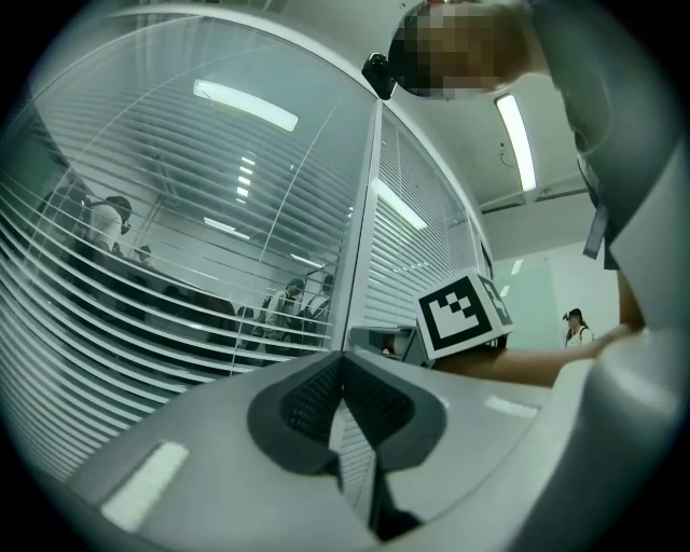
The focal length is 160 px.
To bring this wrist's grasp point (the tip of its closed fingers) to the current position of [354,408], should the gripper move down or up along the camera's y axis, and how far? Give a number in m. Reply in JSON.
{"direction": "down", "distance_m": 0.033}

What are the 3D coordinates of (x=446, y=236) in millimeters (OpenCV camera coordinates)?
(505, -192, 714)

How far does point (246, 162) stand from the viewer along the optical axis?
0.23m

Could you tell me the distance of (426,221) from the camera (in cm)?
59.1

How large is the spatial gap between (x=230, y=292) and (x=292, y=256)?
4.41 inches

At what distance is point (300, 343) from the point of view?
0.24 metres

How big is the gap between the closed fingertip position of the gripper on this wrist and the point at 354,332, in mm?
125

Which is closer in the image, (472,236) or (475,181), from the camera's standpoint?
(472,236)

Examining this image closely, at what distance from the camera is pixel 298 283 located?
0.855 feet

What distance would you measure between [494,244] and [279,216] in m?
2.80

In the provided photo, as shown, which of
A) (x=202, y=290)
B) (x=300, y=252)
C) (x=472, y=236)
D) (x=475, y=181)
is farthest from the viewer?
(x=475, y=181)

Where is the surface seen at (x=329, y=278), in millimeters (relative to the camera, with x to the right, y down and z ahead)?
(-28, 6, 298)

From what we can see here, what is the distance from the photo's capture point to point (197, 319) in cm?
16.6

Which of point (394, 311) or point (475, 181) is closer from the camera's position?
point (394, 311)

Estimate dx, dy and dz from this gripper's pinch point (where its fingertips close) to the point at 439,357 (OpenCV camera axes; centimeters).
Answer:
(7.2, 1.6, 0.7)

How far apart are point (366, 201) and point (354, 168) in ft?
0.40

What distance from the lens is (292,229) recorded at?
0.882 feet

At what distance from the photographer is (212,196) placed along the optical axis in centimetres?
19.2

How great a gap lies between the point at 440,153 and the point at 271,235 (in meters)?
1.54

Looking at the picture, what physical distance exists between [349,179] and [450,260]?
595 mm

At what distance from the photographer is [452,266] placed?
0.69 m

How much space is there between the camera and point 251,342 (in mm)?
203

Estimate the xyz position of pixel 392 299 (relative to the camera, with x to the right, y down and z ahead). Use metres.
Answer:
(0.119, 0.058, 0.388)

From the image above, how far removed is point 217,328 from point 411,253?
1.625ft

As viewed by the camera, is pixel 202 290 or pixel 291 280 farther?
pixel 291 280

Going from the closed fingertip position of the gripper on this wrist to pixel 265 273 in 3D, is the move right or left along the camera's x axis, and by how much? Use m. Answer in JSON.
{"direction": "left", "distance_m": 0.126}

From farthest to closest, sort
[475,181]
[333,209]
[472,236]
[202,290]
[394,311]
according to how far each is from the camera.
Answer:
[475,181] → [472,236] → [394,311] → [333,209] → [202,290]
